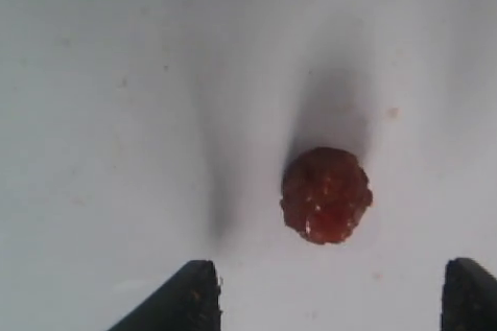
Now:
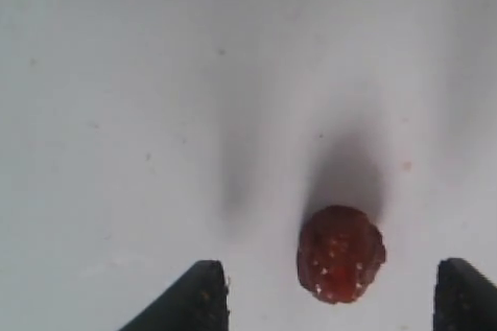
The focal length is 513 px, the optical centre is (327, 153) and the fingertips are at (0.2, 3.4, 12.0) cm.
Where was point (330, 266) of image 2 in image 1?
[321, 204]
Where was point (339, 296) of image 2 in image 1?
[328, 236]
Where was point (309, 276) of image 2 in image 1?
[298, 214]
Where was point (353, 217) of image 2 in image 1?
[342, 158]
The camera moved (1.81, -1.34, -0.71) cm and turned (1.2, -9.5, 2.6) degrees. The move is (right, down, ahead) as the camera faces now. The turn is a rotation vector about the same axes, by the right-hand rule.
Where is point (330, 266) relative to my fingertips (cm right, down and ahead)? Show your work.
Same point in image 1: (321, 204)
Lens distortion: small
Without the rotation = (321, 204) rotated by (-1.2, 9.5, -2.6) degrees = (409, 214)
Disparity in x = 409 - 330 = 79 px
Pixels from centre = 409 - 327 = 82 px
Depth = (focal length * move right - pixels from centre * move ahead) / disparity = (513 * 1.81 - 82 * (-0.71)) / 79 = (928.53 - (-58.22)) / 79 = 986.75 / 79 = 12.5 cm
Right of the camera = (x - centre x) * depth / focal length = (330 - 327) * 12.5 / 513 = 0.1 cm
Down from the camera = (y - centre y) * depth / focal length = (266 - 153) * 12.5 / 513 = 2.8 cm
Offset = (right, down, depth) - fingertips = (0.1, 2.8, 12.5) - (0.2, 3.4, 12.0) = (-0.1, -0.6, 0.5) cm
Between the fingers? maybe
